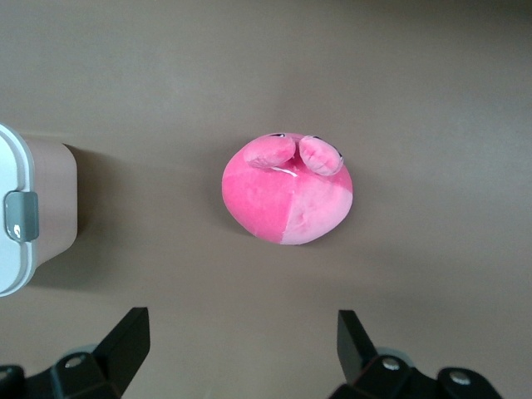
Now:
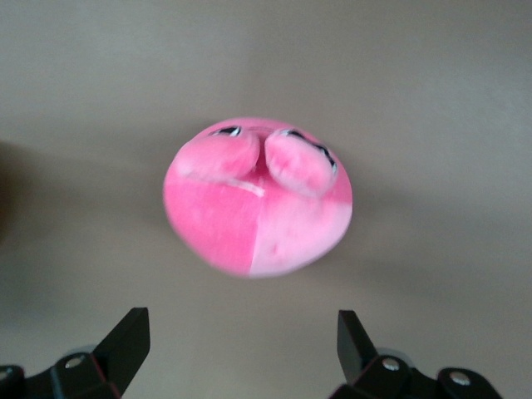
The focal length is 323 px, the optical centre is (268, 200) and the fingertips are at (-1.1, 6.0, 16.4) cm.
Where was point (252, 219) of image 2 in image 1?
[289, 193]
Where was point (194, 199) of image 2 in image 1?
[248, 182]
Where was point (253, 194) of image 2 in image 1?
[290, 175]
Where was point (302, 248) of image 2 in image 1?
[319, 219]
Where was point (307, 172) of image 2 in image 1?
[326, 158]
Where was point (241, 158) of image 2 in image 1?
[287, 149]
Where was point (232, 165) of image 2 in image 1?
[282, 153]
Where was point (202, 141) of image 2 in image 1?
[262, 139]
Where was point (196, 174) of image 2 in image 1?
[258, 159]
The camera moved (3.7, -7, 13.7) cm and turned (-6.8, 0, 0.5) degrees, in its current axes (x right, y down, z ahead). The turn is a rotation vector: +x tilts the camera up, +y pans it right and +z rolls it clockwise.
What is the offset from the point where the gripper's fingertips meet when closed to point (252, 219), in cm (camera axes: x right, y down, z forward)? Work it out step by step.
Match in image 1: (289, 193)
Lens distortion: small
Corrected for the turn = (289, 193) rotated by (6.8, 0, -0.5) degrees = (289, 154)
Parallax in y = 154 - 219 = -65 px
Pixels from centre = 154 - 200 = -46 px
Depth = (focal length × move down - pixels from centre × move ahead) / parallax = (323 × (-7) - (-46) × 13.7) / (-65) = (-2261 - (-630.2)) / (-65) = -1630.8 / (-65) = 25.1 cm
Right of the camera = (x - centre x) × depth / focal length = (252 - 268) × 25.1 / 323 = -1.2 cm
Down from the camera = (y - centre y) × depth / focal length = (219 - 200) × 25.1 / 323 = 1.5 cm
From the fingertips = (right, down, depth) - fingertips = (-1.2, 1.5, 25.1) - (-1.1, 6.0, 16.4) = (-0.1, -4.5, 8.7) cm
Between the fingers? no
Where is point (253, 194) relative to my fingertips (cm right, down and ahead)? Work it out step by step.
Match in image 1: (290, 175)
Lens distortion: small
Corrected for the turn = (290, 175) rotated by (6.8, 0, -0.5) degrees = (290, 136)
Parallax in y = 136 - 194 = -58 px
Pixels from centre = 136 - 200 = -64 px
Depth = (focal length × move down - pixels from centre × move ahead) / parallax = (323 × (-7) - (-64) × 13.7) / (-58) = (-2261 - (-876.8)) / (-58) = -1384.2 / (-58) = 23.9 cm
Right of the camera = (x - centre x) × depth / focal length = (253 - 268) × 23.9 / 323 = -1.1 cm
Down from the camera = (y - centre y) × depth / focal length = (194 - 200) × 23.9 / 323 = -0.4 cm
From the fingertips = (right, down, depth) - fingertips = (-1.1, -0.4, 23.9) - (-1.1, 6.0, 16.4) = (0.0, -6.4, 7.5) cm
Between the fingers? no
